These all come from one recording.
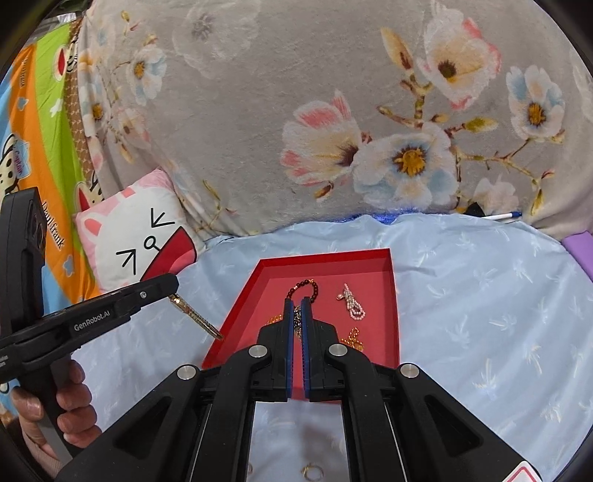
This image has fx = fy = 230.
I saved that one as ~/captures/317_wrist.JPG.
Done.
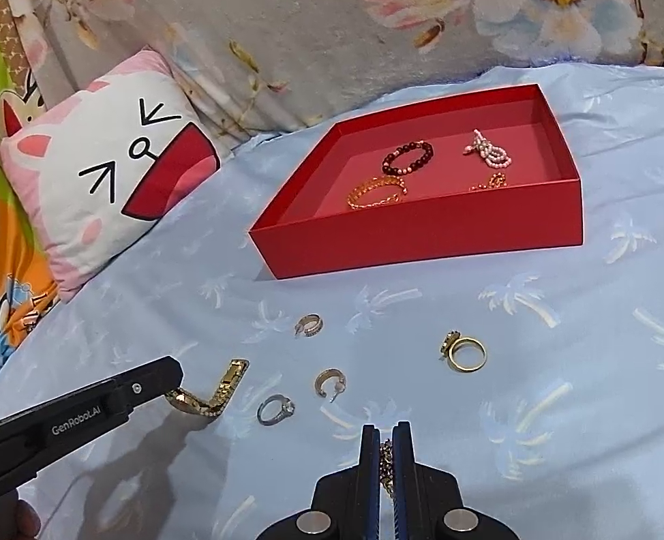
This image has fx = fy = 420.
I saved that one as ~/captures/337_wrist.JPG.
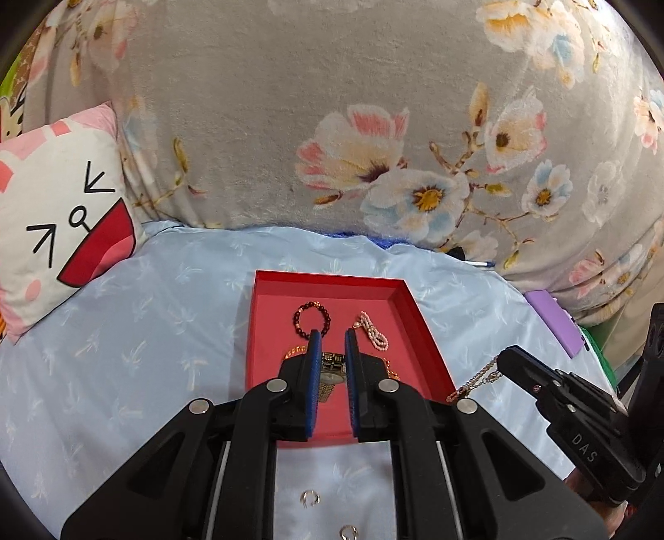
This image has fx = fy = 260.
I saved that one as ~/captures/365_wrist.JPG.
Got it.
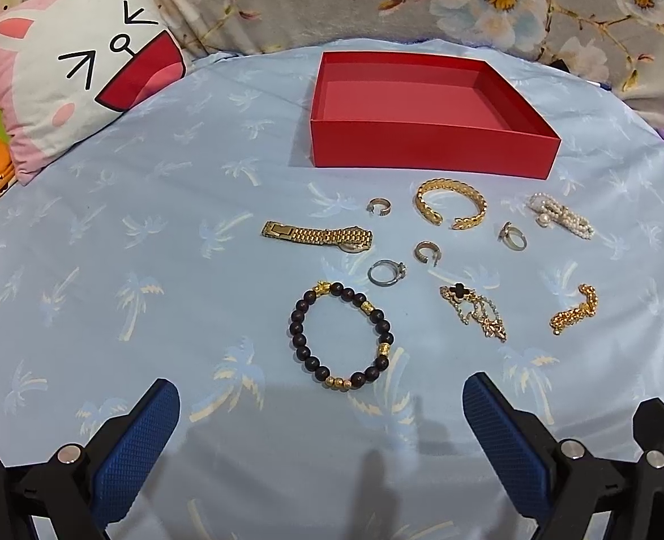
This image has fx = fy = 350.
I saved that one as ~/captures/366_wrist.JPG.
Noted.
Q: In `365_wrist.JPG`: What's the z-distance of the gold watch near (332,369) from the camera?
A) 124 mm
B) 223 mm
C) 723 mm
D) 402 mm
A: A
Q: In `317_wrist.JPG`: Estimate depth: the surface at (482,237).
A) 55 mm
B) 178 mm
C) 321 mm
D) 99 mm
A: C
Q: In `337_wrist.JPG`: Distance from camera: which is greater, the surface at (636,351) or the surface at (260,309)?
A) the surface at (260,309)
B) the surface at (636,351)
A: A
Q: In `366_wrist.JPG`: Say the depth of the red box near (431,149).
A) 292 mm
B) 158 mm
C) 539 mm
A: A
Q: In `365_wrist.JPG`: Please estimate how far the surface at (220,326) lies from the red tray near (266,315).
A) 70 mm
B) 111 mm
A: A
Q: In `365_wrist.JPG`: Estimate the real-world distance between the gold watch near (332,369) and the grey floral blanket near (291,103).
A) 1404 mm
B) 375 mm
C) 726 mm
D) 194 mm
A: B
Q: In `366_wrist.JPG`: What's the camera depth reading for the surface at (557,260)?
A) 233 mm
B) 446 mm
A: A
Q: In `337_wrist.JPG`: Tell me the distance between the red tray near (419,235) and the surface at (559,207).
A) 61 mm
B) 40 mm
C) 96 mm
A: C
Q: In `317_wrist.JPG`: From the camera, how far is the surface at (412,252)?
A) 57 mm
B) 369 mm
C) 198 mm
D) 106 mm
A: B
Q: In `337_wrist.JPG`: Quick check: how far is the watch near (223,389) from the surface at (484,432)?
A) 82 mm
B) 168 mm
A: B
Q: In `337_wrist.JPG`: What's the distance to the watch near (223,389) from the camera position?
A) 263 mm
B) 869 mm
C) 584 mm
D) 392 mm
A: A
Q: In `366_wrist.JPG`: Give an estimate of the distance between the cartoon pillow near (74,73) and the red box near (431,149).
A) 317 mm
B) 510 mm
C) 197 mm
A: B
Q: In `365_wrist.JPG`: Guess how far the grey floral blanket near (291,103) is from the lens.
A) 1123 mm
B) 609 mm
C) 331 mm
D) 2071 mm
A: C
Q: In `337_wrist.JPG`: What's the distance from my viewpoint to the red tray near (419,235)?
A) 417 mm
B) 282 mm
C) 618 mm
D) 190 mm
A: B
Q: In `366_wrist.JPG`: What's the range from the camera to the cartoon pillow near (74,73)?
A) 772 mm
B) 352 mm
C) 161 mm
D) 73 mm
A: B
